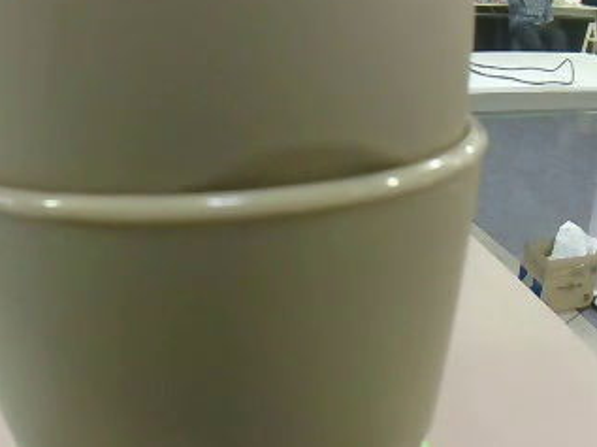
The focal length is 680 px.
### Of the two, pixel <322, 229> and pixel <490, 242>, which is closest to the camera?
Pixel <322, 229>.

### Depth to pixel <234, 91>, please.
~6.2 centimetres.

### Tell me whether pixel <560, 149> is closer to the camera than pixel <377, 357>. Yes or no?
No.

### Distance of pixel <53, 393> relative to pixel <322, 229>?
~3.9 centimetres.

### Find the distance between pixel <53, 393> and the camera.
~7.6 centimetres.

